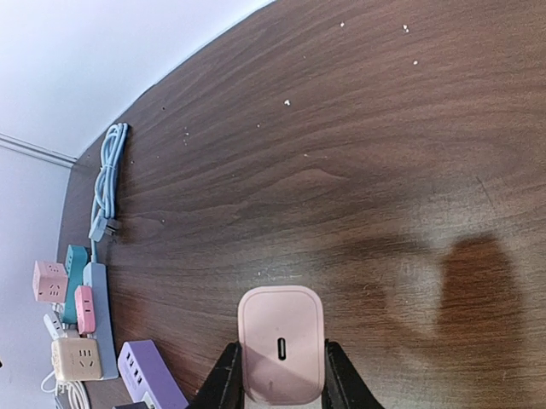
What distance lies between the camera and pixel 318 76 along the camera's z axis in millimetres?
214

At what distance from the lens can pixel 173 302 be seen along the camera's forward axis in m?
0.259

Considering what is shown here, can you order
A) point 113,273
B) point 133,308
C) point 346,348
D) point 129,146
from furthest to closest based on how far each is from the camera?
1. point 129,146
2. point 113,273
3. point 133,308
4. point 346,348

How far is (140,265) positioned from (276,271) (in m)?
0.202

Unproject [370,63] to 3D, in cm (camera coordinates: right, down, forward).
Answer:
(6.8, -10.2, 18.8)

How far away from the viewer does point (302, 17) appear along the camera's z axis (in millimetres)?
245

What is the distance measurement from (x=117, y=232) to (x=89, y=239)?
0.480 feet

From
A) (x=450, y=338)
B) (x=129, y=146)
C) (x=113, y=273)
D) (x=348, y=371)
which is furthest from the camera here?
(x=129, y=146)

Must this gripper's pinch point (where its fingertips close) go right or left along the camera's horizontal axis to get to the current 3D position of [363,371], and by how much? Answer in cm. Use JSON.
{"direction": "right", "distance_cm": 4.8}

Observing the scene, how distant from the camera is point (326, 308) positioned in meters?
0.168

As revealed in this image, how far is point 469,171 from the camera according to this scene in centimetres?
13.5

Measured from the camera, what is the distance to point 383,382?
0.135 meters

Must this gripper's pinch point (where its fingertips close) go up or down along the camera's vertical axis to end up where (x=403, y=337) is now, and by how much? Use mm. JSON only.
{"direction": "down", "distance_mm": 19}

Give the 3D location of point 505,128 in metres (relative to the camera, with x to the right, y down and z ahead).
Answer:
(0.129, -0.042, 0.124)

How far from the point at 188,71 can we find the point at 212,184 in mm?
196

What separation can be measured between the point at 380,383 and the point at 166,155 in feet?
1.033

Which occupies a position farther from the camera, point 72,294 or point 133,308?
point 72,294

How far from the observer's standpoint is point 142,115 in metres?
0.418

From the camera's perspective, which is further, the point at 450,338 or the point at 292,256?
the point at 292,256

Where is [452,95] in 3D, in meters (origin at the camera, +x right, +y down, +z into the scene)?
(0.108, -0.066, 0.147)

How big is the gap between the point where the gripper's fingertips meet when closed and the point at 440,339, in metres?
0.092

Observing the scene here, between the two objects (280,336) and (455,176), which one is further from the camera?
(455,176)

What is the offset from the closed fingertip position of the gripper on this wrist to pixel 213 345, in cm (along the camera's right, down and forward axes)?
(-5.4, 6.4, 12.4)

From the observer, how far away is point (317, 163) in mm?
197

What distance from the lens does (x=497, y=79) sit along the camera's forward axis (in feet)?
0.425

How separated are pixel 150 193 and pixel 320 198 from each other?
0.232 meters

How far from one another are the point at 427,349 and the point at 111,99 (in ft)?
1.994
